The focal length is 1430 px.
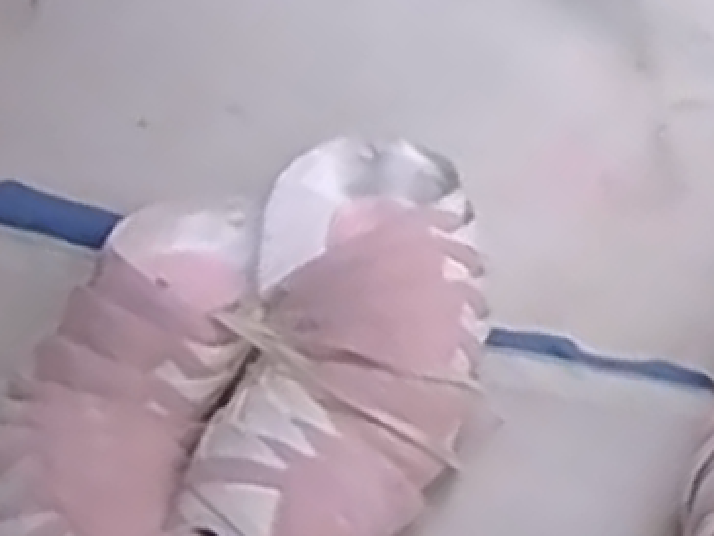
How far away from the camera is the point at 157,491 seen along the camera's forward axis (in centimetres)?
85.3

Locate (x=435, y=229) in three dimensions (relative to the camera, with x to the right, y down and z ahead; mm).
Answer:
(55, -27, 1007)

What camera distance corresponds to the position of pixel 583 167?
1.20 m

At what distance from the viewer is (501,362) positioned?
105.1cm

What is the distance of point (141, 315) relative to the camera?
3.089 feet

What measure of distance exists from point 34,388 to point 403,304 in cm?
25.1

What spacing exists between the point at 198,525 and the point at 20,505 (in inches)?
4.18

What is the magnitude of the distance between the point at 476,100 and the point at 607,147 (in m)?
0.12

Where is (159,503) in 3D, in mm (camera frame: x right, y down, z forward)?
(-117, 140, 846)

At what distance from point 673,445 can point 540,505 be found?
0.334ft

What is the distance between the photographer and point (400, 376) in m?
0.94

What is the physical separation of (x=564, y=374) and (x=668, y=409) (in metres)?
0.08

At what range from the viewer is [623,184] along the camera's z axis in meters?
1.18

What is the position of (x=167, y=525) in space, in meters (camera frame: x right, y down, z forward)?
(-0.114, 0.155, 0.853)

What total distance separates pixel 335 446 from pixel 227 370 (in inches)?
4.65

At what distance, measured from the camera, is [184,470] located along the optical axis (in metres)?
0.91

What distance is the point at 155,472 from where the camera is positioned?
0.86m

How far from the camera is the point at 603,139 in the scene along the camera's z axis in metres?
1.21
